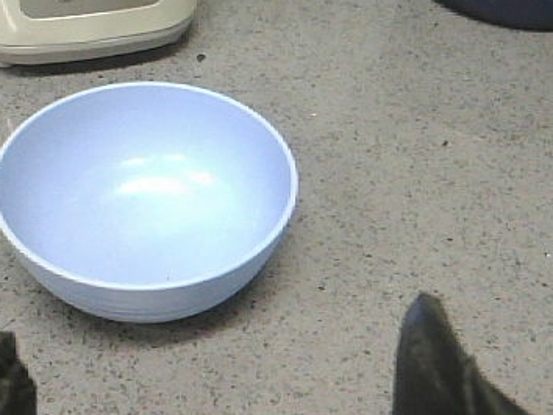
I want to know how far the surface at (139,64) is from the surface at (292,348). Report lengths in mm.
233 mm
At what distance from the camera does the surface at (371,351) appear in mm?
344 mm
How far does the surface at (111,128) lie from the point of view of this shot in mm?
382 mm
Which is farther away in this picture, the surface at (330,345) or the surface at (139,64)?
the surface at (139,64)
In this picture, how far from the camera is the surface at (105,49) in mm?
462 mm
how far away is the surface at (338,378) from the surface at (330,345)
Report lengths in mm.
17 mm
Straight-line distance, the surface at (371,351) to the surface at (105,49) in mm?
247 mm
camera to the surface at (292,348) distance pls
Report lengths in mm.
341 mm
